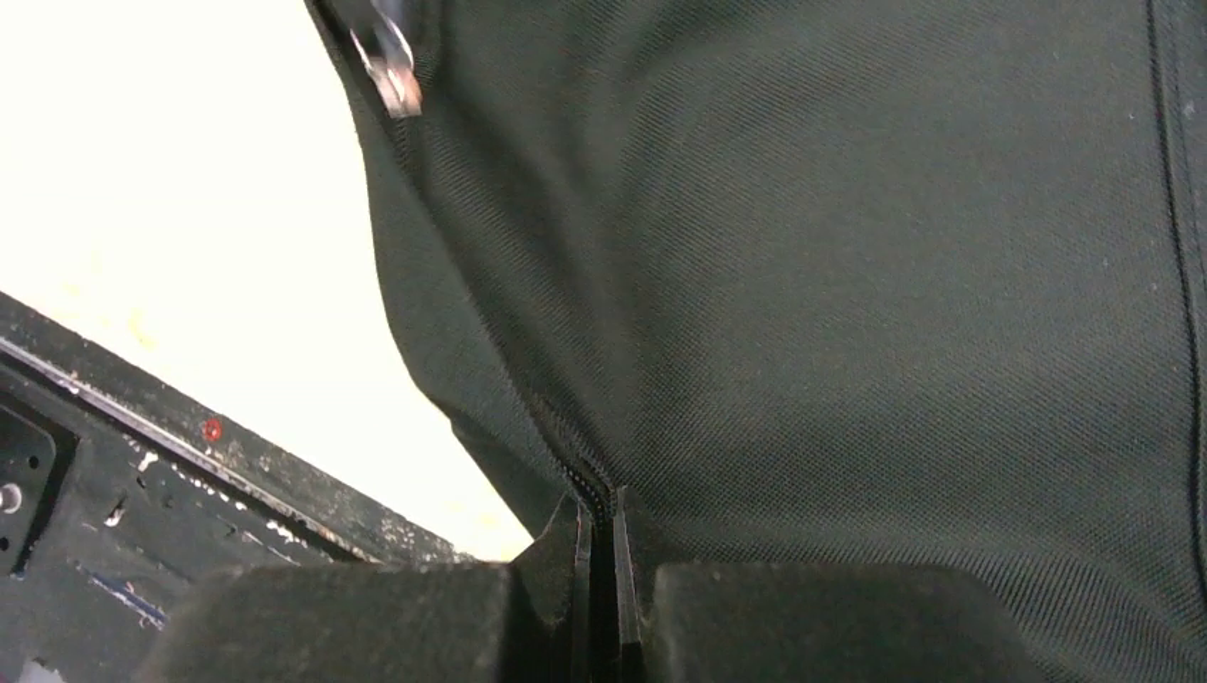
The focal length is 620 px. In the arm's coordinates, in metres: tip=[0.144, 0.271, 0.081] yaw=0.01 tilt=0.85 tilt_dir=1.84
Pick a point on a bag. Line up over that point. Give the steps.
Bag: at (790, 235)
Spot straight below the gripper: (663, 466)
Error right in the picture ≈ 0.044 m
Error up in the picture ≈ 0.066 m
Picture right, in the arm's axes = (cos(yaw), sin(yaw)) = (cos(0.01), sin(0.01)) = (1.000, 0.010)
Picture up, in the arm's axes = (-sin(yaw), cos(yaw)) = (-0.010, 1.000)
Move = error right × picture right + error up × picture up = 0.044 × (1.000, 0.010) + 0.066 × (-0.010, 1.000) = (0.043, 0.066) m
Goal = tip + move = (0.144, 0.271) + (0.043, 0.066) = (0.187, 0.337) m
Distance to move = √(0.043² + 0.066²) = 0.079 m
Lined up before the move (within 0.02 m)? 0.079 ≥ 0.02, so no
